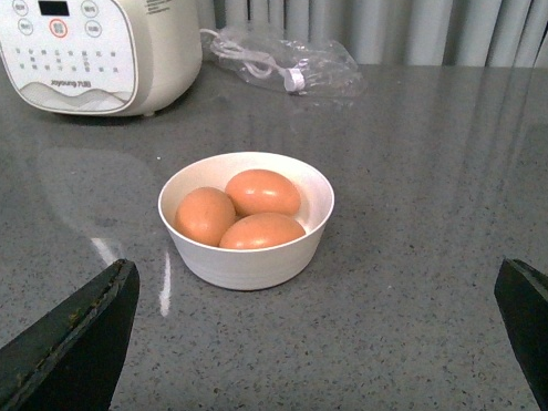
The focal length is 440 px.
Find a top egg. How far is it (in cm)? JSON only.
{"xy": [256, 189], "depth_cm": 32.4}
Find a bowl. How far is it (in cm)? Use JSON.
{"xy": [224, 267], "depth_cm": 26.7}
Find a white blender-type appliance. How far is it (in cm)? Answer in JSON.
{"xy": [96, 20], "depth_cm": 43.3}
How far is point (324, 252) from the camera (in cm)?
32.3
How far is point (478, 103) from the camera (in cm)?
58.2
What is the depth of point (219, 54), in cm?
69.0
